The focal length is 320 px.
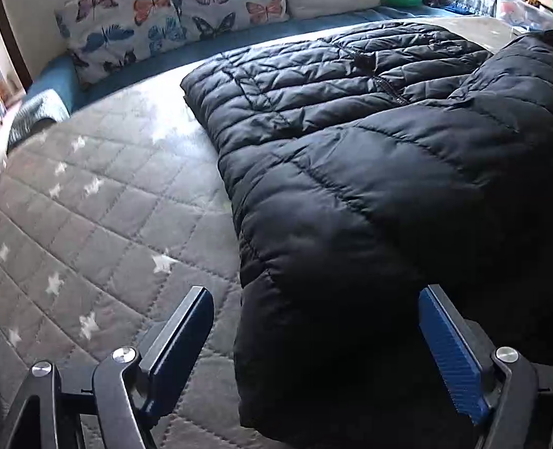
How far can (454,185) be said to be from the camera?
0.137m

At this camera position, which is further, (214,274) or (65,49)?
(65,49)

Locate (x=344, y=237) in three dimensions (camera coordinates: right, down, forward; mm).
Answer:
(32, 6, 144)

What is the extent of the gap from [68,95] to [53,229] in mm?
1547

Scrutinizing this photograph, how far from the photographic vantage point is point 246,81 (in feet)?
1.202

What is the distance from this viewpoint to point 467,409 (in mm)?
60

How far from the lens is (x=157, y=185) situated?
1.064 feet

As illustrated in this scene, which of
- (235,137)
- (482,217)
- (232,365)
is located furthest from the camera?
(235,137)

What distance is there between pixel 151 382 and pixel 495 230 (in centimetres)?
16.5

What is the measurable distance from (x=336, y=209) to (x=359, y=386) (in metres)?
0.110

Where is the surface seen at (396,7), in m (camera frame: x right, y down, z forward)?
(0.852, -1.625, 1.810)

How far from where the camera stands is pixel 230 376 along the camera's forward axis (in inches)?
7.68

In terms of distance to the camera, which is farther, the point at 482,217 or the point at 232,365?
the point at 232,365

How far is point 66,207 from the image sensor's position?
0.330 m

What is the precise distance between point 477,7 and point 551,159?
8.200 feet

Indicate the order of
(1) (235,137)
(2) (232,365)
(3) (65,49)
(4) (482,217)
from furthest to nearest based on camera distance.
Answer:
(3) (65,49) → (1) (235,137) → (2) (232,365) → (4) (482,217)

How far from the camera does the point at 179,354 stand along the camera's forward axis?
0.085 m

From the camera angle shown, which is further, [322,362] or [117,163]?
[117,163]

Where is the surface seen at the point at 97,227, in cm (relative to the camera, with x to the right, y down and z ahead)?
(-19.4, 0.6, 30.0)

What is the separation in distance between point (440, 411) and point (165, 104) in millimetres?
491

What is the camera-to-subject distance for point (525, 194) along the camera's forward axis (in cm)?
13.6

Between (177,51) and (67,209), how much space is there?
1.732 m

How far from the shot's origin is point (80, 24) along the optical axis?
143.9 cm
